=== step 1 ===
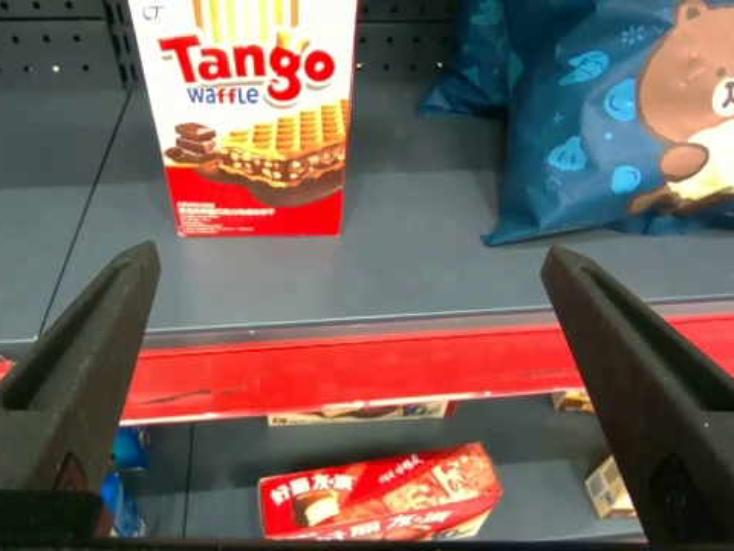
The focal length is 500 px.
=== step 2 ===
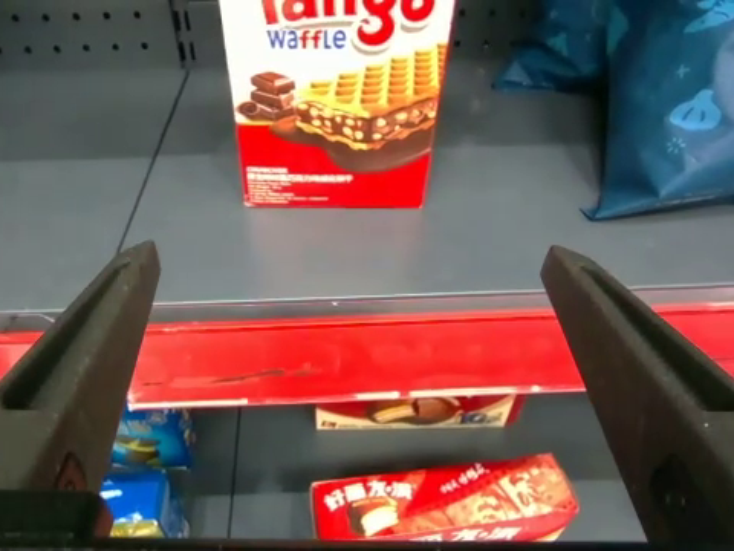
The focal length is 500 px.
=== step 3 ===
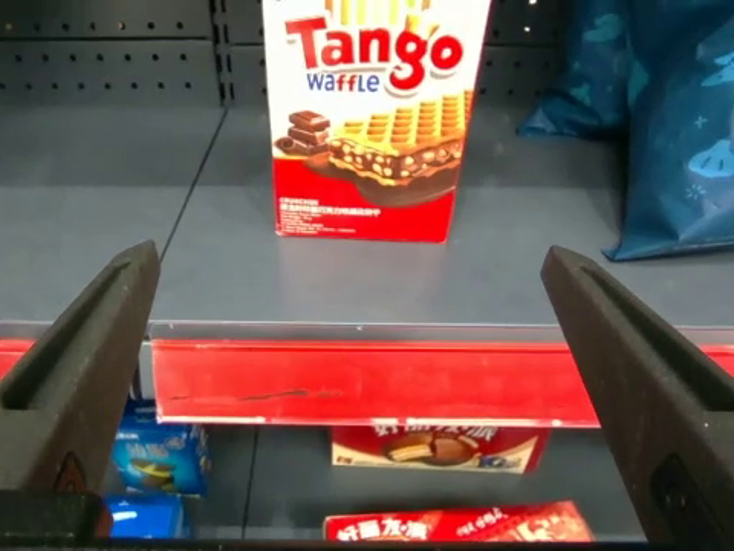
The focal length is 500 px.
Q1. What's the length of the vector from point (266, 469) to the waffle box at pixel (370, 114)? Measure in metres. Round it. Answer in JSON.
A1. {"result_m": 0.53}

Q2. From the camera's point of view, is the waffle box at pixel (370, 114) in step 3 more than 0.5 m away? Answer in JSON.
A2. {"result": false}

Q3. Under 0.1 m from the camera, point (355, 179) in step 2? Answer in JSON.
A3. {"result": false}

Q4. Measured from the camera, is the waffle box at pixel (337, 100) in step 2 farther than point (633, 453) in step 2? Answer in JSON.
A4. {"result": true}

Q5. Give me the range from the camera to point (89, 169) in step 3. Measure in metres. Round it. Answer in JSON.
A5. {"result_m": 0.34}

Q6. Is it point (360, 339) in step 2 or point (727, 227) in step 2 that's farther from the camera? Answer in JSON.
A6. {"result": "point (727, 227) in step 2"}

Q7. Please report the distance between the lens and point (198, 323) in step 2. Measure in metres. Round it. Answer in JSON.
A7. {"result_m": 0.22}

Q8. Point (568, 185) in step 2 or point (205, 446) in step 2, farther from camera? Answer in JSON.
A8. {"result": "point (205, 446) in step 2"}

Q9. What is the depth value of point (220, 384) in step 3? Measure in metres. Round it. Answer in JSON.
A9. {"result_m": 0.23}

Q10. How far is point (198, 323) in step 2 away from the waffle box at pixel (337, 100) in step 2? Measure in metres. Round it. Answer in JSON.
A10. {"result_m": 0.12}

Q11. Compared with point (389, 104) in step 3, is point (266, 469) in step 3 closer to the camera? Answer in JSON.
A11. {"result": false}

